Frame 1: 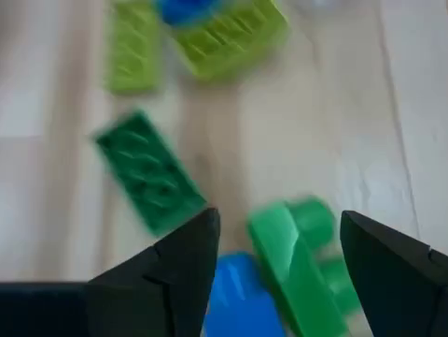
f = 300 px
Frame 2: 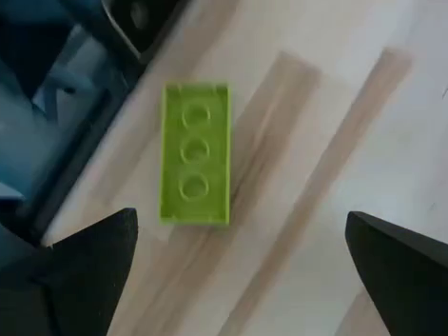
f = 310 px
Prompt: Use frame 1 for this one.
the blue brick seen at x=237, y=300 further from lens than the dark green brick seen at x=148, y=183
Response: No.

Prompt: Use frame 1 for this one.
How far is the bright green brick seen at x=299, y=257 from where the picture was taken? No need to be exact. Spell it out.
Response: One hundred thirty-two millimetres.

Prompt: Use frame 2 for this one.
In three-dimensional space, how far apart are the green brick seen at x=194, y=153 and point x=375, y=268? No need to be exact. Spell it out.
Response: Eighty-three millimetres.

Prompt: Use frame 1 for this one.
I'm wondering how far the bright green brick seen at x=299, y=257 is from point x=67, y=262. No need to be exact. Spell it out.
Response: One hundred twenty-eight millimetres.

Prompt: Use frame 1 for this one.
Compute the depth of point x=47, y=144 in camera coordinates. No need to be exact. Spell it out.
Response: One hundred ninety-eight millimetres.

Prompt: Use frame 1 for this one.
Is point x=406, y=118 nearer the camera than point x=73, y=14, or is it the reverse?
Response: Point x=406, y=118.

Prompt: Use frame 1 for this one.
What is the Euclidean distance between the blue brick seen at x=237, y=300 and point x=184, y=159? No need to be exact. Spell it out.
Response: Eighty-seven millimetres.

